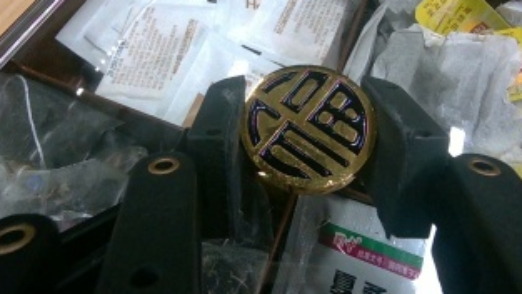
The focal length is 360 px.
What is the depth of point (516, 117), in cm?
12.2
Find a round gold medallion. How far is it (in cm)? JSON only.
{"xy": [309, 129], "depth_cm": 8.9}
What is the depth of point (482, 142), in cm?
11.5
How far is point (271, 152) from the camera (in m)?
0.09
